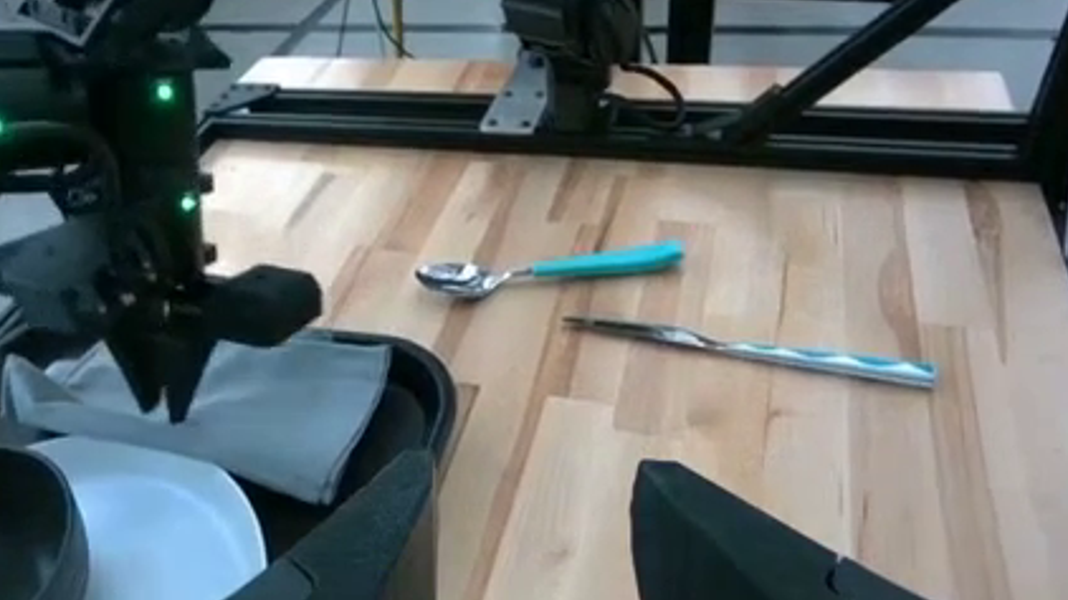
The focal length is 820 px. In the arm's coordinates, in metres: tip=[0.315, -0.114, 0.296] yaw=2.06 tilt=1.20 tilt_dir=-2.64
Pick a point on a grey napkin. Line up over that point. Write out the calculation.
Grey napkin: pixel (287, 398)
Where the gripper would land: below the picture
Gap right in the picture: about -0.131 m
Gap up in the picture: about 0.299 m
Picture right, in the arm's axes = (cos(yaw), sin(yaw)) = (cos(2.06), sin(2.06)) = (-0.470, 0.883)
Picture up, in the arm's axes = (-sin(yaw), cos(yaw)) = (-0.883, -0.470)
Move = gap right * picture right + gap up * picture up = -0.131 * (-0.470, 0.883) + 0.299 * (-0.883, -0.470) = (-0.202, -0.256) m
New position = tip + move = (0.315, -0.114) + (-0.202, -0.256) = (0.113, -0.370) m
Length of the move = sqrt((-0.202)^2 + (-0.256)^2) = 0.326 m
Lined up to begin with (within 0.02 m)? 0.326 >= 0.02, so no
